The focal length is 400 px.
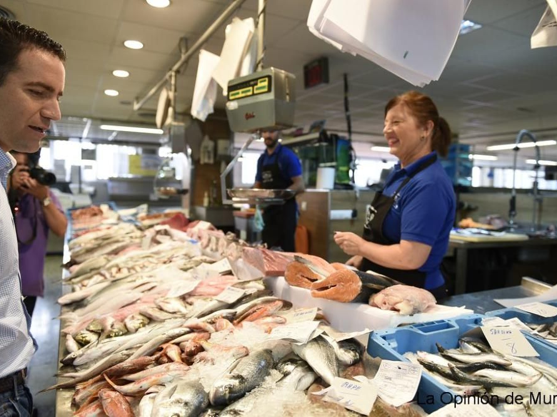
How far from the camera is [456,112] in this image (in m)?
9.83

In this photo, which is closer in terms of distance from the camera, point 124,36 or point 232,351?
point 232,351

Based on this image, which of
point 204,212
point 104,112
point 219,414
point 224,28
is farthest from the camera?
point 104,112

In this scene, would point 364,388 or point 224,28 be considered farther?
point 224,28

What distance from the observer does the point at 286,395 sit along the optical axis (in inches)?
44.7

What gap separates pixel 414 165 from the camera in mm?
2397

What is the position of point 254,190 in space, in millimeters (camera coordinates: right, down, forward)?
(-159, -120, 2591)

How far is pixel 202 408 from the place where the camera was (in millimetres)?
1091

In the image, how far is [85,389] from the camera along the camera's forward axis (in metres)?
1.31

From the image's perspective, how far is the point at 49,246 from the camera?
9.97 metres

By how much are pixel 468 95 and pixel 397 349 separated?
26.5ft

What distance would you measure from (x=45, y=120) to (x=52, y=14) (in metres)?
4.10

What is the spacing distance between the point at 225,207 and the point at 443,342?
7.83 meters

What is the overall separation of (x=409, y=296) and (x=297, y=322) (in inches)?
18.0

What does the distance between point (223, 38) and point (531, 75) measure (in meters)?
5.11

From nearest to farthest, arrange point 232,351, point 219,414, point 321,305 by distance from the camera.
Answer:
point 219,414
point 232,351
point 321,305

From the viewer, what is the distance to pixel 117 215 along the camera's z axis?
611 cm

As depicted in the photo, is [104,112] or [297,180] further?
[104,112]

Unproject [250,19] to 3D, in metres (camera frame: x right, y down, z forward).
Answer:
(-0.21, -1.39, 2.90)

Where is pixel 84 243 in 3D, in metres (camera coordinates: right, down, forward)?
(-1.89, 0.34, 3.85)

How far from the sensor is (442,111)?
9748 millimetres

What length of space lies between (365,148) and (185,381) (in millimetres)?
17458

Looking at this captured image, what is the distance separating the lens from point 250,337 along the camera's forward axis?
58.6 inches
